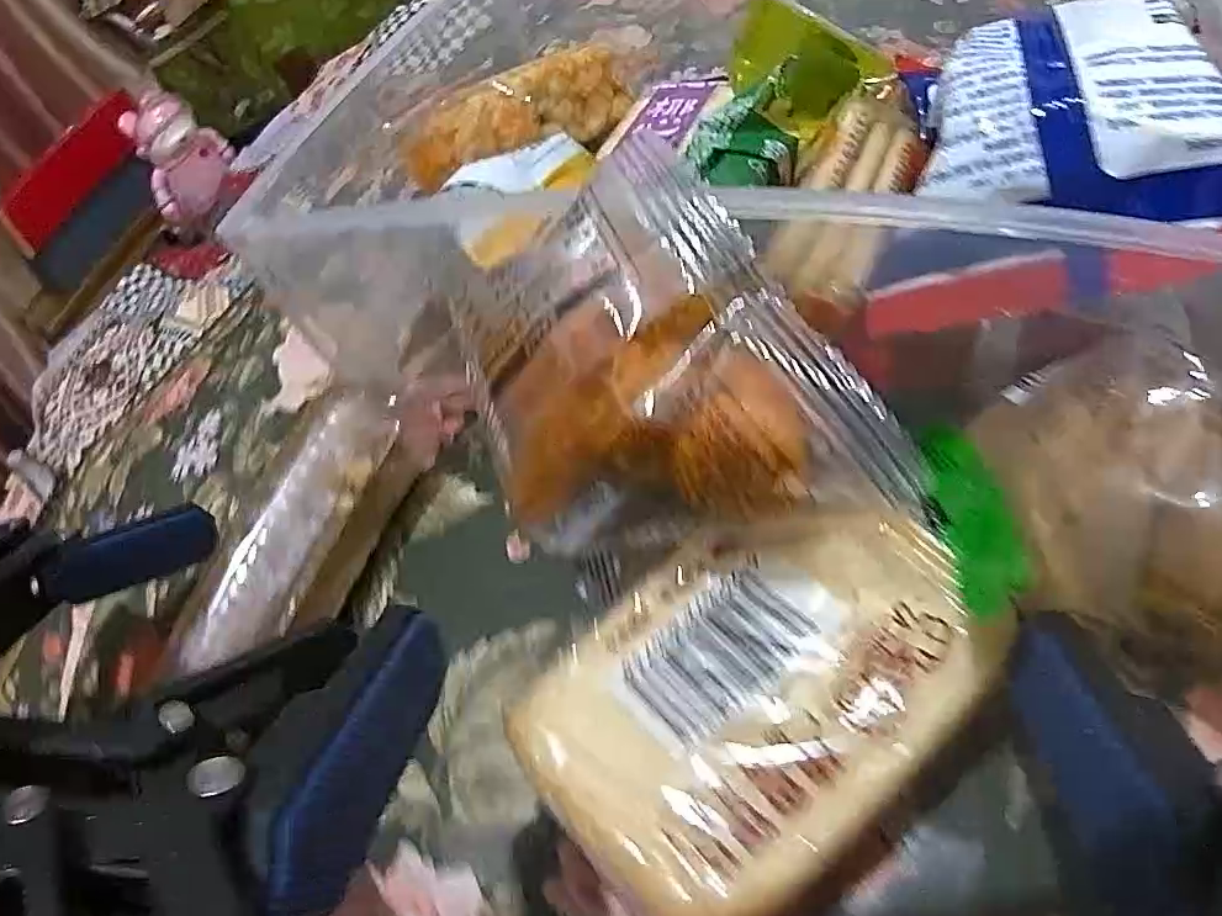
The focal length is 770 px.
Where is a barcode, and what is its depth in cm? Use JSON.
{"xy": [729, 650], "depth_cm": 11.3}
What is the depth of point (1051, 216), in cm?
10.9
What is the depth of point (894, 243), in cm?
11.9
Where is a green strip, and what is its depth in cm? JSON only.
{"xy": [975, 520], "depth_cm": 11.1}
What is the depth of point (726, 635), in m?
0.12
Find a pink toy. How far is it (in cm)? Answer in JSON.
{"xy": [181, 155], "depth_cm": 79.5}
